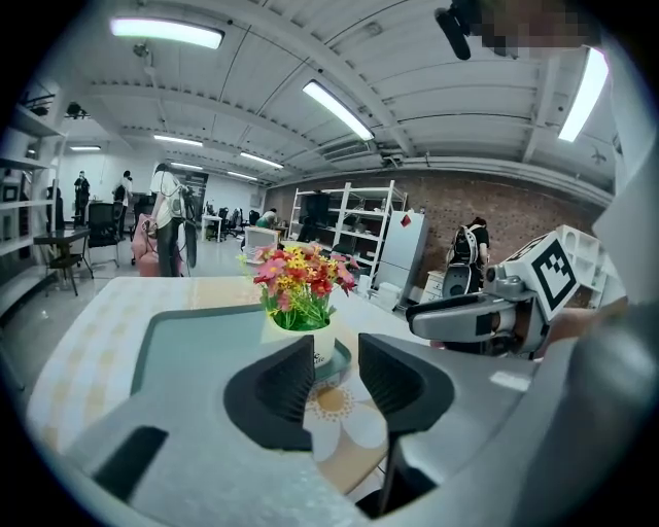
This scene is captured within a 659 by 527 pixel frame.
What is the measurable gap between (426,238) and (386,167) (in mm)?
1591

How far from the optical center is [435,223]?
2.238m

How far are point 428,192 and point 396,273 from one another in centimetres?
152.9

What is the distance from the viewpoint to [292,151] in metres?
3.390

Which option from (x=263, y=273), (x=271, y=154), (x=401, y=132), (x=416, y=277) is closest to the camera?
(x=263, y=273)

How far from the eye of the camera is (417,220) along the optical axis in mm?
1955

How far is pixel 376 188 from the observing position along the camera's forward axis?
2.312 meters

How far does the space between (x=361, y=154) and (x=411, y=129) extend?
100.9 cm

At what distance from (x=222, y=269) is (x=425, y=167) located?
12.583 feet

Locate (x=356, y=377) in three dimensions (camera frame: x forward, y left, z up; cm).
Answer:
(20.7, -4.1, -18.7)

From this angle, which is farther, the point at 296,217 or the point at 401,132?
the point at 296,217

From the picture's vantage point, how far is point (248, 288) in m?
0.451

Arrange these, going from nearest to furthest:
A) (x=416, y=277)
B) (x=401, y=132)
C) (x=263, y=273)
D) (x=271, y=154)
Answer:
(x=263, y=273) → (x=401, y=132) → (x=416, y=277) → (x=271, y=154)

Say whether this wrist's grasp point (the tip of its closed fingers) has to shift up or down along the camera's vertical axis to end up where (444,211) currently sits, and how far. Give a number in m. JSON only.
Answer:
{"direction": "up", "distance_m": 0.831}

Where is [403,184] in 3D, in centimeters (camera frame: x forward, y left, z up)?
(258.8, -136.6, 140.8)

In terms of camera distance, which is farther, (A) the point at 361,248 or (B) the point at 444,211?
(A) the point at 361,248

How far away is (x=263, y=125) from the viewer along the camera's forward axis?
2098 mm

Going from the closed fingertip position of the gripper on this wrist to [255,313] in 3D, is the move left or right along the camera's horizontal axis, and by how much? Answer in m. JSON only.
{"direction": "left", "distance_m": 0.178}

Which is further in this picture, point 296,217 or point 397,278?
point 296,217

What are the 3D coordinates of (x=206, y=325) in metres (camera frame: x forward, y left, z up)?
(0.226, 0.229, -0.123)

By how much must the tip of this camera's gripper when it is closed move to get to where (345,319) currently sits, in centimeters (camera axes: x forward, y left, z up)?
(27.5, -3.1, -10.4)

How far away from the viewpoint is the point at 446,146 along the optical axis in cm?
183.0

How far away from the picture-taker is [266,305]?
20.8cm

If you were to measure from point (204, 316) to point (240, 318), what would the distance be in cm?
7.4

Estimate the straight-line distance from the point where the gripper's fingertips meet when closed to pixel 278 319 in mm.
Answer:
134

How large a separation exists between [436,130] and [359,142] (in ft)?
3.930

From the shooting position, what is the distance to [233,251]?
337.3 centimetres
